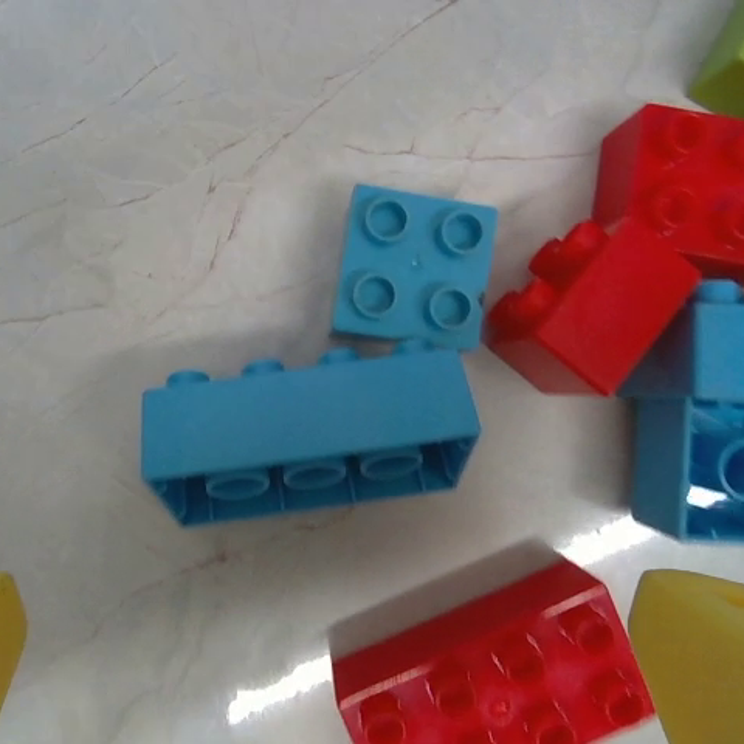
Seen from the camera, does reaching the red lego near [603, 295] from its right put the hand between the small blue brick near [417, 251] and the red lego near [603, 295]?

no

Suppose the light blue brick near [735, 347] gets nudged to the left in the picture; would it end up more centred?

yes

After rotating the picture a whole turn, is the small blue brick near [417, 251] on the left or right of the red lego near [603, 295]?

left

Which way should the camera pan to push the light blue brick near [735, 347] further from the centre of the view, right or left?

left

